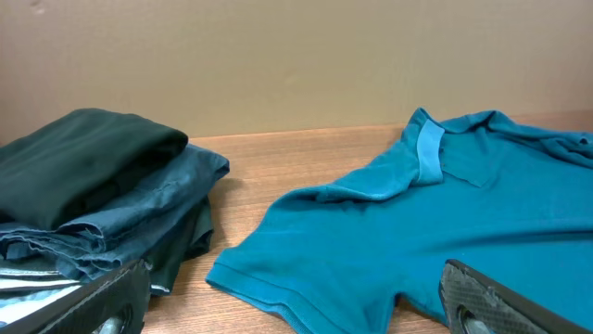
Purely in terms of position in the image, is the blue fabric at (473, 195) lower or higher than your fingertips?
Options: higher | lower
higher
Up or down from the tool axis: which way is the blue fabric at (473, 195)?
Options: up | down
down
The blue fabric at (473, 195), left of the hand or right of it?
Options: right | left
right
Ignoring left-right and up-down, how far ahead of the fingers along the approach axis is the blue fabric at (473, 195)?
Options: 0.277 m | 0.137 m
0.277 m
